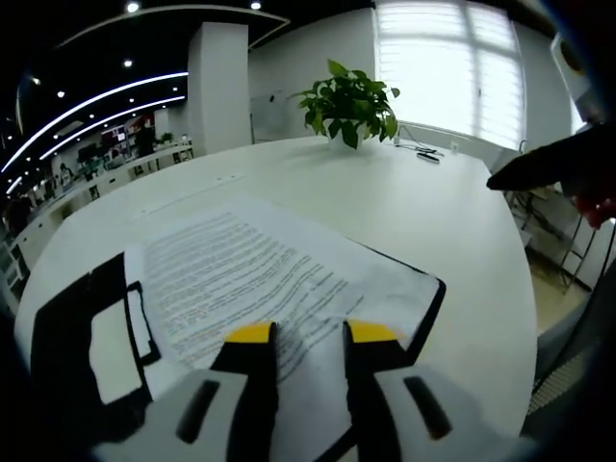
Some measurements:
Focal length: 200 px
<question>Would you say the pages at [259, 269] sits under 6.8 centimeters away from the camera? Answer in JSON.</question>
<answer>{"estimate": false}</answer>
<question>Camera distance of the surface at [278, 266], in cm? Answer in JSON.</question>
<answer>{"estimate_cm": 17.1}</answer>
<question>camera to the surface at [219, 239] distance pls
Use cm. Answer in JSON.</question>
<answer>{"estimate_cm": 20.9}</answer>
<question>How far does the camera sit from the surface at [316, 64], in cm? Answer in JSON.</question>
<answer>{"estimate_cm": 215.2}</answer>
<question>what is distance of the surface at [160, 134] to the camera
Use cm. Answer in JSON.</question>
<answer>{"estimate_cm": 464.6}</answer>
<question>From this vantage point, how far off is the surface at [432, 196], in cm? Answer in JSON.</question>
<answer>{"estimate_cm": 34.1}</answer>
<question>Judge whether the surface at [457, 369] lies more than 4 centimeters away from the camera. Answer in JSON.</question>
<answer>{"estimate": true}</answer>
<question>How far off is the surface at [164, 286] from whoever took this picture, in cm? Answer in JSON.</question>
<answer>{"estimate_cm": 14.4}</answer>
